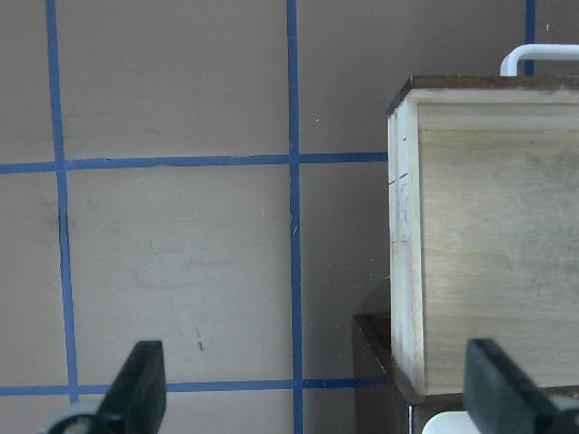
(1) Range to the point at (22, 353)?
Solution: 521 mm
(2) Range to the point at (42, 37)?
Solution: 499 mm
(3) Range to the point at (313, 380)?
Solution: 532 mm
(4) Range to the point at (333, 141)?
Solution: 515 mm
(5) Range to the point at (444, 172)?
Solution: 415 mm
